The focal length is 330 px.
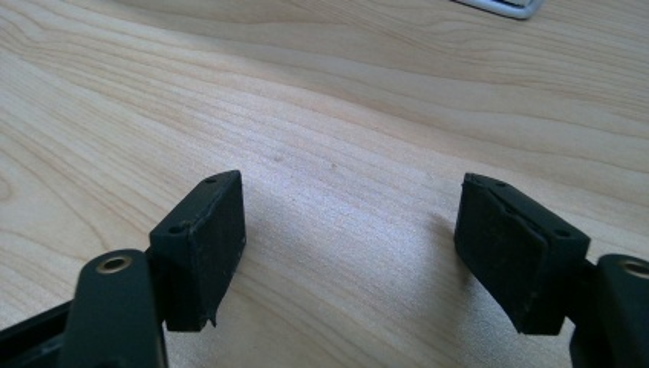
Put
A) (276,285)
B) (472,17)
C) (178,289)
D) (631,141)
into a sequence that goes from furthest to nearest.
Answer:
1. (472,17)
2. (631,141)
3. (276,285)
4. (178,289)

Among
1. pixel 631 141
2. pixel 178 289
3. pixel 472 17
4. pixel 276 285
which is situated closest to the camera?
pixel 178 289

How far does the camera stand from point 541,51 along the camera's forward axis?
147 mm

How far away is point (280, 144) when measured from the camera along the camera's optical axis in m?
0.12

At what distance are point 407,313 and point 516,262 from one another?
38 millimetres

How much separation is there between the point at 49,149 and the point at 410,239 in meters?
0.13

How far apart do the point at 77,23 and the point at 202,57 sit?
67 millimetres

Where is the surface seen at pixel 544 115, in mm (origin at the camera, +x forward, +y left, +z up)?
(130, -87, 27)

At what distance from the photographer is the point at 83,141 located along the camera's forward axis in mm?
122

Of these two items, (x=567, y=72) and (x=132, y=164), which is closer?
(x=132, y=164)

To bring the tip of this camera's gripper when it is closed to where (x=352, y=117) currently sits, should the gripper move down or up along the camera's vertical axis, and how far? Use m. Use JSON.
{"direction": "up", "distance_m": 0.032}

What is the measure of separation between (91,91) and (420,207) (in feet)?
0.45

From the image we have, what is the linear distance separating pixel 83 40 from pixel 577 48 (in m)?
0.22

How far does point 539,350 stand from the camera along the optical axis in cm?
9.0

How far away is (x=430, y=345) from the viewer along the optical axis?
0.297 feet

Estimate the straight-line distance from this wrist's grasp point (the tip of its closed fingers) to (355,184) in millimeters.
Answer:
7

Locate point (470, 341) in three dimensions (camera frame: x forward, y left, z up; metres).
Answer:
(0.091, -0.040, -0.043)

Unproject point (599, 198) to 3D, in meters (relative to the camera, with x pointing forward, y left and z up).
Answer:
(0.113, -0.094, -0.005)

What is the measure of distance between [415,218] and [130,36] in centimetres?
14.8

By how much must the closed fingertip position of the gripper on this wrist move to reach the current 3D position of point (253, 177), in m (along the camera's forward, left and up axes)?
(0.003, 0.033, 0.009)

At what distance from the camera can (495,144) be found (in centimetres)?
12.3

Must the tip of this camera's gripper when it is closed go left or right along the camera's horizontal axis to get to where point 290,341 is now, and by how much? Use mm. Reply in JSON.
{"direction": "left", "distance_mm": 18}

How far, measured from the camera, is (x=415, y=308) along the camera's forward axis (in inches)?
3.75

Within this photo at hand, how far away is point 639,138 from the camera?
0.12 meters

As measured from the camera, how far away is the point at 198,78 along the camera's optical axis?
13.8 centimetres

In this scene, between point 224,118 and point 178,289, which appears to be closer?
point 178,289
